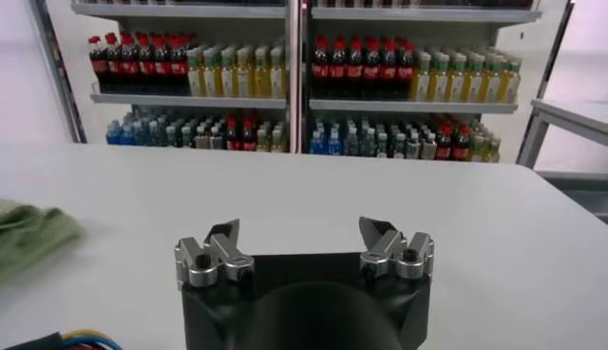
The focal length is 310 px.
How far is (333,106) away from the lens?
133.2 centimetres

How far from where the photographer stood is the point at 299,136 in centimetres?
132.5

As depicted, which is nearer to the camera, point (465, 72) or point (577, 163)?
point (465, 72)

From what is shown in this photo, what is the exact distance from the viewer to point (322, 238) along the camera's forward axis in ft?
1.21

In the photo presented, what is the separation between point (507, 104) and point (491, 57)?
0.662 ft

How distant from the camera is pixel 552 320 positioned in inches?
10.54

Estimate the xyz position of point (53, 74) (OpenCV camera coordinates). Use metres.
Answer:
(-1.638, -0.654, 1.990)

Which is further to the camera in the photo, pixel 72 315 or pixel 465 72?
pixel 465 72

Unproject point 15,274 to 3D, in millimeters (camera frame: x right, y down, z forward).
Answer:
(-289, 97, 307)

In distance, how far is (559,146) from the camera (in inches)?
77.02

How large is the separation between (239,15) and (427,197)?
3.668ft

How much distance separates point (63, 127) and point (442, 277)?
261.0 cm

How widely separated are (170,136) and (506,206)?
1388 millimetres

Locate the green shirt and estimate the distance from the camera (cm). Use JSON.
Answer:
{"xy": [28, 238], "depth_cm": 34.0}

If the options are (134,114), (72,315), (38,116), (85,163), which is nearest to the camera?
(72,315)

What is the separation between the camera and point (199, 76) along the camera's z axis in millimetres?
1347

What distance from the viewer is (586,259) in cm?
33.9

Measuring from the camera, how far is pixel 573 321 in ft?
0.88
